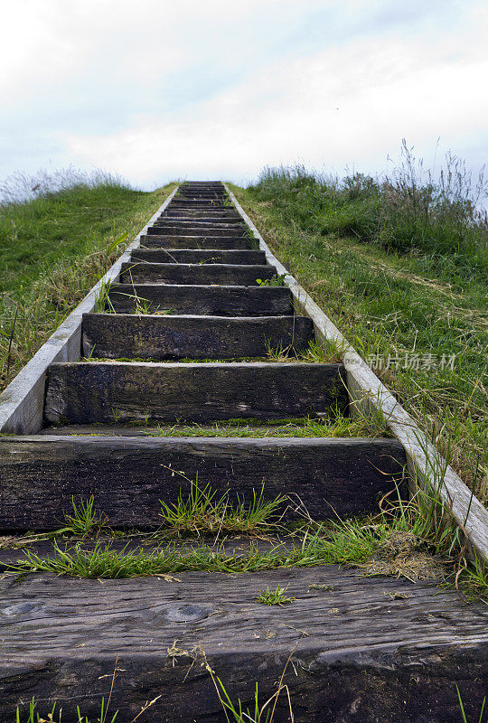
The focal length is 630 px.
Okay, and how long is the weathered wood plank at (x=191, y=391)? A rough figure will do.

Roughly 1.0 m

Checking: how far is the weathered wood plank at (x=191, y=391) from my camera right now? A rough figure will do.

Roughly 2.1 m

